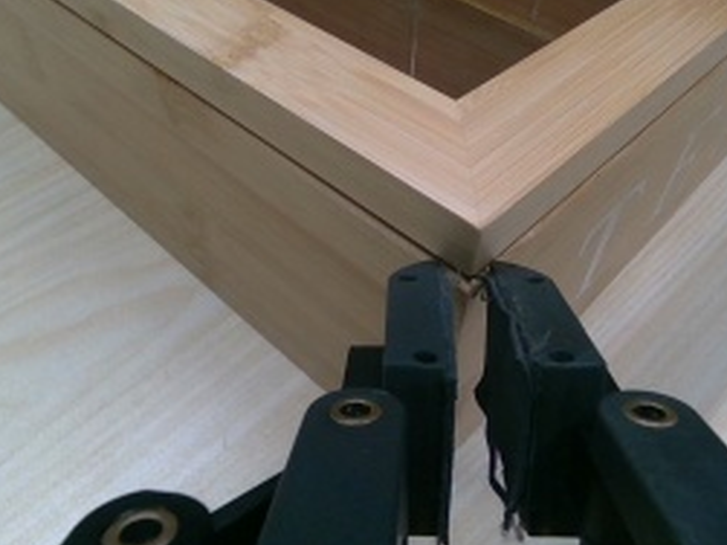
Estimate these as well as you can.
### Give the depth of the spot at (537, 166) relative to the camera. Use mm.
That's 92 millimetres.

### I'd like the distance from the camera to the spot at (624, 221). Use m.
Roughly 0.167 metres from the viewpoint.

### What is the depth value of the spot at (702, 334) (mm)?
Somewhere near 187 millimetres.

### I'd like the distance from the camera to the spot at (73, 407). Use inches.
Looks like 6.7 inches.

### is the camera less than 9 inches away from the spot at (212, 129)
yes

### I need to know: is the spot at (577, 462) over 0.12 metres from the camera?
no

